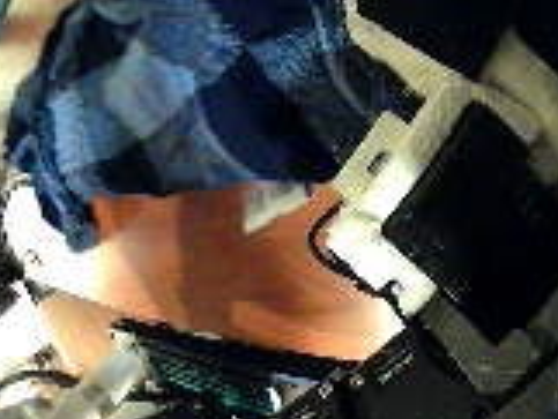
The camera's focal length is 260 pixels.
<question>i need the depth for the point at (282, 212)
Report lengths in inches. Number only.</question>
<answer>7.4</answer>
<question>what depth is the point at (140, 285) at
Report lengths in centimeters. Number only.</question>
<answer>30.1</answer>
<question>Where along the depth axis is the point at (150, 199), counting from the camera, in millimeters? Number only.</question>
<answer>241</answer>
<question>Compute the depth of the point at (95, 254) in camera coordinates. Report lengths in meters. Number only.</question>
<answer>0.329</answer>
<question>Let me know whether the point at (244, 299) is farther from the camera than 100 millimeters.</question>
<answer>yes</answer>
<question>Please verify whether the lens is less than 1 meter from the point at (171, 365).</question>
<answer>yes</answer>
